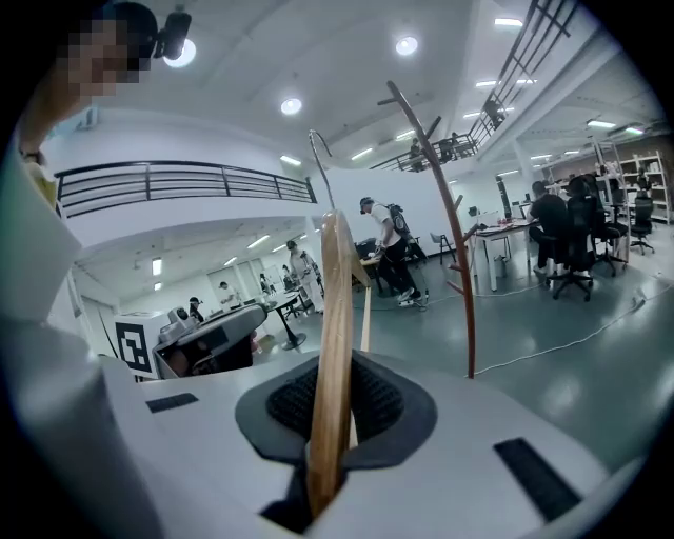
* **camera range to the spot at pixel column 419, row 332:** 1.8 meters.
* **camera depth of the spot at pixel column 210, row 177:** 2.6 meters.
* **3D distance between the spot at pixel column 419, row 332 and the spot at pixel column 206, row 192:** 4.5 meters.
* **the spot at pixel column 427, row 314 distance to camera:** 2.1 meters.
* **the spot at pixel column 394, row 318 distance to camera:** 2.3 meters.
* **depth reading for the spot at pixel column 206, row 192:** 2.5 meters.
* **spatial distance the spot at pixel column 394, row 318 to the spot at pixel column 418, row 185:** 4.3 meters.
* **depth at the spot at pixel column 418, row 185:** 4.4 meters.
